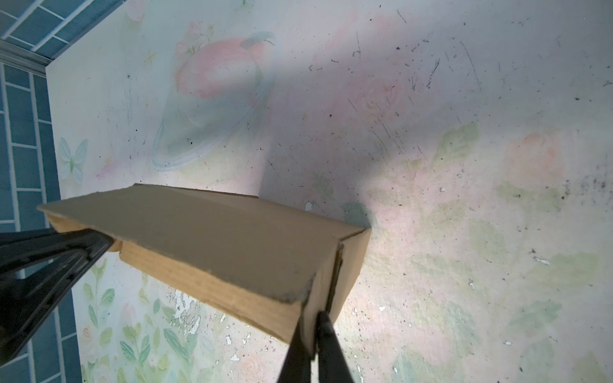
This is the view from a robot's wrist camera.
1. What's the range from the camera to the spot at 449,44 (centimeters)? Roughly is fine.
That's 22 centimeters.
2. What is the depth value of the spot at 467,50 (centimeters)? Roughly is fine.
Estimated at 21 centimeters.
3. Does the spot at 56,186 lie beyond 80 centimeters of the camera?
no
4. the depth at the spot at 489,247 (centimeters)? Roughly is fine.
The spot at 489,247 sits about 21 centimeters away.
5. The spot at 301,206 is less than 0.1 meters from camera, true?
no
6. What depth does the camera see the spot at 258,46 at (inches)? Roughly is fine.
Approximately 12 inches.
